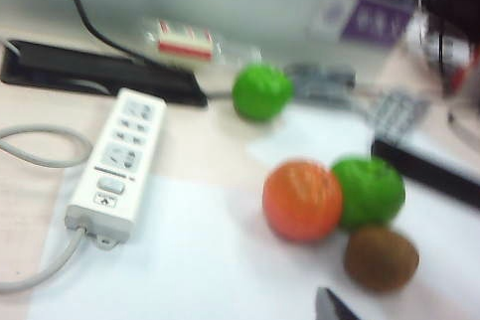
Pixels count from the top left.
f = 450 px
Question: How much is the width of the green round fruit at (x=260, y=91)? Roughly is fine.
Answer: 7 centimetres

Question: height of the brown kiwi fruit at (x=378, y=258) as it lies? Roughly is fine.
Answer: 5 centimetres

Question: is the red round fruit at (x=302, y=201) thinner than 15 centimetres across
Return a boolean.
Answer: true

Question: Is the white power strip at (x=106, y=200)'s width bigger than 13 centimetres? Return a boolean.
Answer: false

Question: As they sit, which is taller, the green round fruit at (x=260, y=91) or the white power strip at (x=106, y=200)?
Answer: the green round fruit

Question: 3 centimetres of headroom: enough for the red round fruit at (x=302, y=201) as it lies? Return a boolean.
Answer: false

